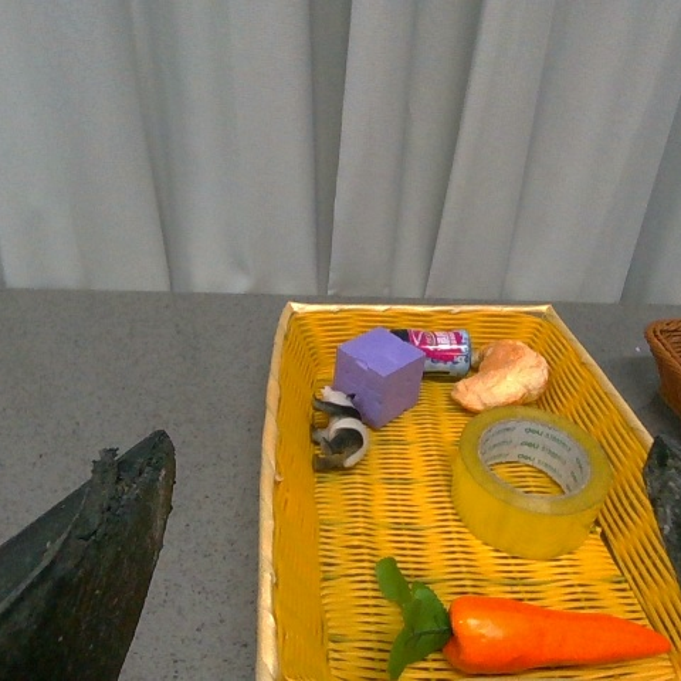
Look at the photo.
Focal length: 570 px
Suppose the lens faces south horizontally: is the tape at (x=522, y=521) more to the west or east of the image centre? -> West.
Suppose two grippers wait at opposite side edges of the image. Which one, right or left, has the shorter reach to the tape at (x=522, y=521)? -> Right.
